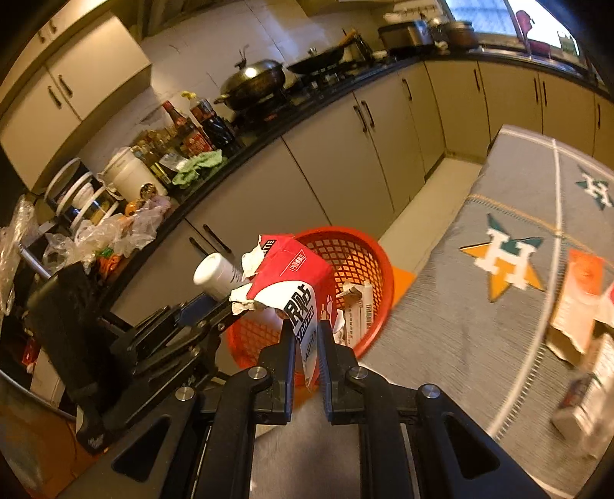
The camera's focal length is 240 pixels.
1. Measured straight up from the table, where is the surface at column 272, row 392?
about 12.9 cm
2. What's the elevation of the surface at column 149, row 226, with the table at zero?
about 6.1 cm
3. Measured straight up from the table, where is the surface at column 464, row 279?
about 0.0 cm
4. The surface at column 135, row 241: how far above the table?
about 6.5 cm
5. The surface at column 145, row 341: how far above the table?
about 10.9 cm
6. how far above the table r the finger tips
about 8.7 cm
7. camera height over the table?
about 19.9 cm
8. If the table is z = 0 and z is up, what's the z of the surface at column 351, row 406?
about 11.9 cm
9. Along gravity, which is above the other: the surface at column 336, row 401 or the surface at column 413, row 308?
the surface at column 336, row 401
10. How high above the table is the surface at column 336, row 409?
about 12.2 cm
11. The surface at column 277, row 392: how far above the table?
about 12.8 cm
